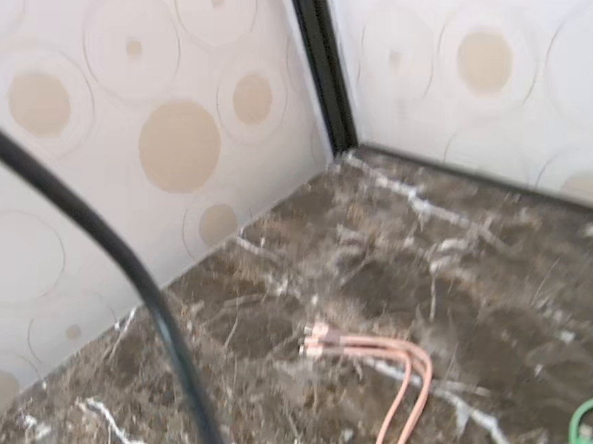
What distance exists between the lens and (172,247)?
595 mm

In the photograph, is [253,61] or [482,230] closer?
[482,230]

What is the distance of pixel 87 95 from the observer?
1.613ft

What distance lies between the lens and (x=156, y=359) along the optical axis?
1.433ft

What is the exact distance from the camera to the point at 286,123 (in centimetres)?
65.1

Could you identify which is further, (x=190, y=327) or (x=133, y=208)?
(x=133, y=208)

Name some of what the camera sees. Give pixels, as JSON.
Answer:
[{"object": "pink cable", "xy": [405, 423]}]

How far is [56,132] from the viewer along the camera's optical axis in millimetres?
482

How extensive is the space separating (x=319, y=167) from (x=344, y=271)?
0.925 ft

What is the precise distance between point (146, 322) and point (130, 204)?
0.141 m

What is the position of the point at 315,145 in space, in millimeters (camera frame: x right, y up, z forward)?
(24, 98, 691)

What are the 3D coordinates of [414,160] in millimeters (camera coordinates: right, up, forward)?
(137, 64, 580)

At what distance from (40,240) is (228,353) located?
0.256 meters

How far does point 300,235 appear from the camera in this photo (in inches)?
20.52

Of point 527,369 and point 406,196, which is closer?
point 527,369

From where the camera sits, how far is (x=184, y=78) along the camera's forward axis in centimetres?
55.2

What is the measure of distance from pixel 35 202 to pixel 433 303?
41.4 cm

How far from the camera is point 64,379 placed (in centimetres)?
45.3
